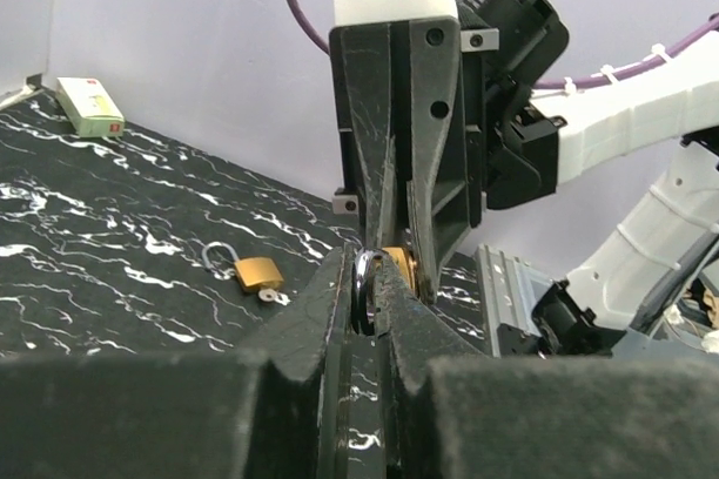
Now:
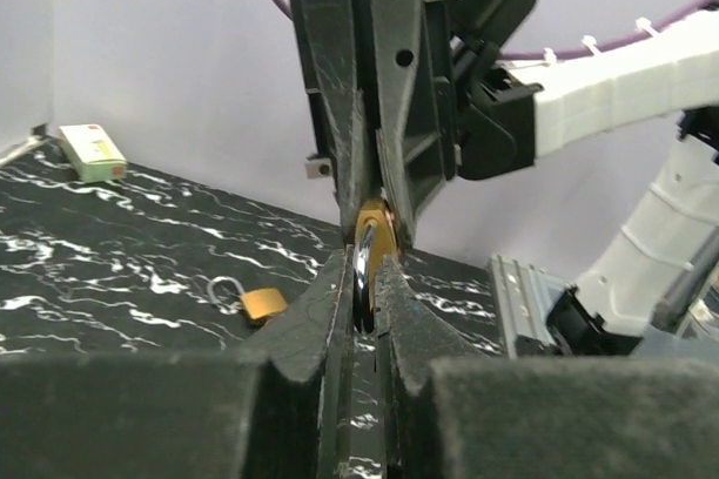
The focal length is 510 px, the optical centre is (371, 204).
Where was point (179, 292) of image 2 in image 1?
[173, 254]
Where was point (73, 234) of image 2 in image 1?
[68, 187]
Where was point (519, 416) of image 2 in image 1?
on the gripper
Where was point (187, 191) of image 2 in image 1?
[183, 155]
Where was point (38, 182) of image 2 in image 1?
[33, 132]
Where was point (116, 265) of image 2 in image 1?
[111, 222]
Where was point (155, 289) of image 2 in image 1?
[150, 249]
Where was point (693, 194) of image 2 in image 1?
[693, 198]
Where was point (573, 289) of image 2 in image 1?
[564, 283]
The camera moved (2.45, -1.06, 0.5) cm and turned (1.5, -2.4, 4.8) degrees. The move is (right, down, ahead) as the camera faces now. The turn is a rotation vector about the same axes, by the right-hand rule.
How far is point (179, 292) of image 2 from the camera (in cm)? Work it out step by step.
Same point in image 1: (173, 254)
Lens distortion: small
With the camera's turn undone = (173, 254) rotated by (-1.5, 2.4, -4.8) degrees = (202, 282)
Shift in x = 202 - 179 = 23 px
Pixels from centre = 202 - 371 = -169 px
Depth = (focal length * move right - pixels from centre * move ahead) / shift = (510 * 2.45 - (-169) * 0.5) / 23 = (1249.5 - (-84.5)) / 23 = 1334 / 23 = 58.0 cm
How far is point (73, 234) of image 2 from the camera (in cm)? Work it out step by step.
Same point in image 1: (68, 187)
Lens distortion: small
With the camera's turn undone = (68, 187) rotated by (-1.5, 2.4, -4.8) degrees = (96, 225)
Shift in x = 96 - 73 = 23 px
Pixels from centre = 96 - 371 = -275 px
Depth = (focal length * move right - pixels from centre * move ahead) / shift = (510 * 2.45 - (-275) * 0.5) / 23 = (1249.5 - (-137.5)) / 23 = 1387 / 23 = 60.3 cm
